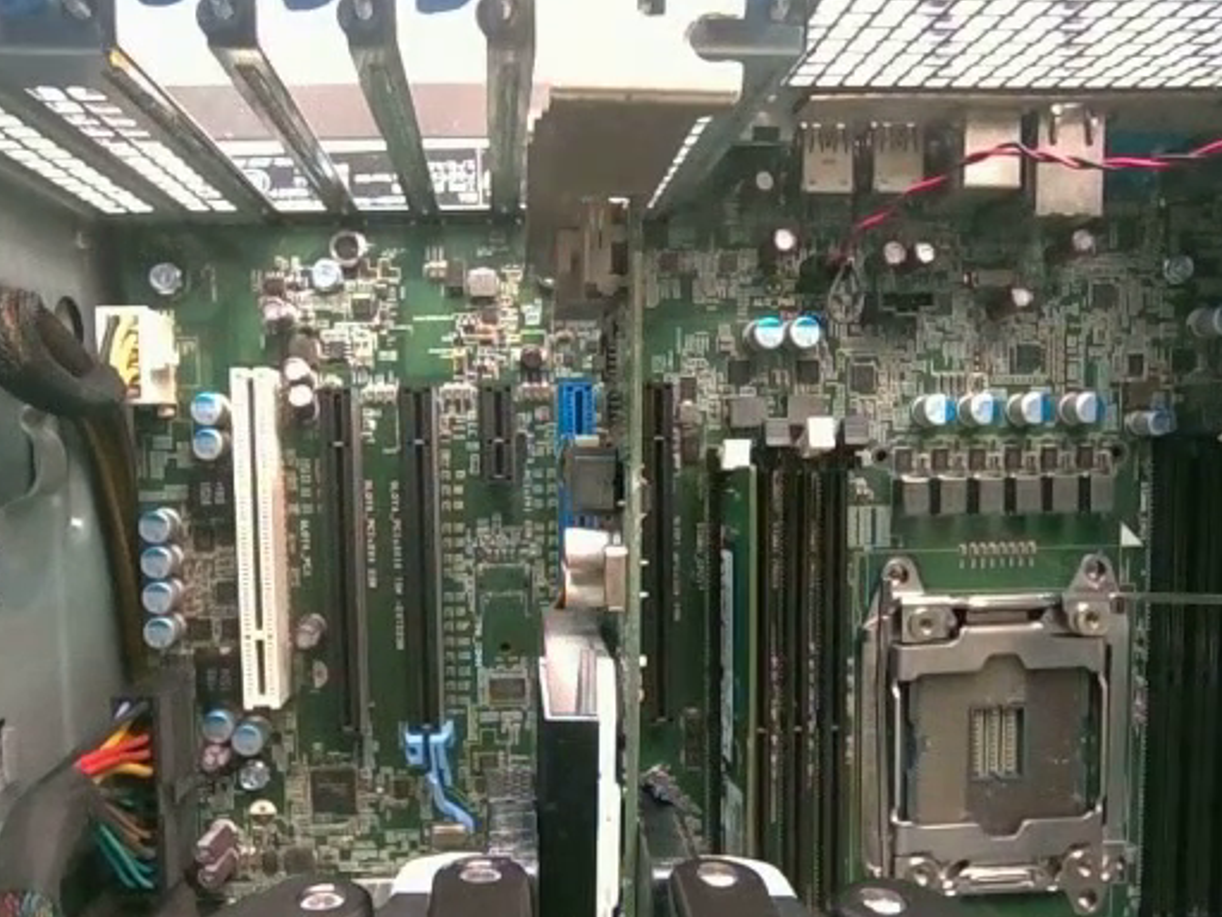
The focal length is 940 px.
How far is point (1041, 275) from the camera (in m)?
0.252
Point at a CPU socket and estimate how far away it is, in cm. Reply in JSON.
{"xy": [994, 693], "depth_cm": 25.7}
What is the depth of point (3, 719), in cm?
19.5
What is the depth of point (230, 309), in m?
0.244
